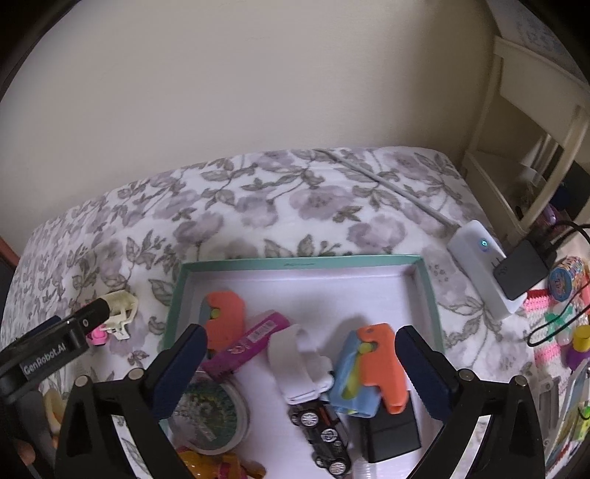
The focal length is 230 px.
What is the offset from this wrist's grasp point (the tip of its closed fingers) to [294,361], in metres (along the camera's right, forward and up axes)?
(-0.004, 0.001, -0.026)

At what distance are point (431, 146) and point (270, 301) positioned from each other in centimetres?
41.1

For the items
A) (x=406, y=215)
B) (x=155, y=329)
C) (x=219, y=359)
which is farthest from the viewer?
(x=406, y=215)

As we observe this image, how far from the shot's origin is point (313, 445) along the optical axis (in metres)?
0.125

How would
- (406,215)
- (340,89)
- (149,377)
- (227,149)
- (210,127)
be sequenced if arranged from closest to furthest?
1. (149,377)
2. (406,215)
3. (340,89)
4. (210,127)
5. (227,149)

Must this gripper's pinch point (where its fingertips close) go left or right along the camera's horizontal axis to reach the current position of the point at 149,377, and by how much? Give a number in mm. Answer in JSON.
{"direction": "left", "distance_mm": 56}

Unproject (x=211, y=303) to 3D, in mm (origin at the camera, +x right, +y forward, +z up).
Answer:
(-78, 188, -38)

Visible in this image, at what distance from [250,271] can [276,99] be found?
10.69 inches

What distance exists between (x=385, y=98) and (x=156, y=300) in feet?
1.436

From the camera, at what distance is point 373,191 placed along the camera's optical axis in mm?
276

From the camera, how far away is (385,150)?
333 mm

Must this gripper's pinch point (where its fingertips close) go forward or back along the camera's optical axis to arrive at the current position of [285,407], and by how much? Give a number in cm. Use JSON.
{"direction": "forward", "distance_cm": 2.7}

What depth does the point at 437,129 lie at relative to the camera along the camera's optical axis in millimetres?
318

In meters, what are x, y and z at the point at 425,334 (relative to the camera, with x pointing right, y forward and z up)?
(0.114, 0.175, -0.067)

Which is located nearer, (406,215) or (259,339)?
(259,339)

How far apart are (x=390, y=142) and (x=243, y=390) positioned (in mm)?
428

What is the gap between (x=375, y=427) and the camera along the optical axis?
0.394ft

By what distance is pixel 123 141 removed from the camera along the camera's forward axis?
29.3 cm

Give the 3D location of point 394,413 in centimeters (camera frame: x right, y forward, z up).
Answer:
(6.4, 11.8, -10.4)

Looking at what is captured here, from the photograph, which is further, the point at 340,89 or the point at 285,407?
the point at 340,89

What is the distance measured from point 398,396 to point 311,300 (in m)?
0.116

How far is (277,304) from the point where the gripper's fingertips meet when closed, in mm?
79

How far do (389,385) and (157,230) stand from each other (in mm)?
319

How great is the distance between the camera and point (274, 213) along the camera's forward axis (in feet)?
0.876

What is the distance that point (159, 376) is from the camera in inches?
2.47

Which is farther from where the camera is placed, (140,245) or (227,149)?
(227,149)

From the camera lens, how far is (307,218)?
259 millimetres
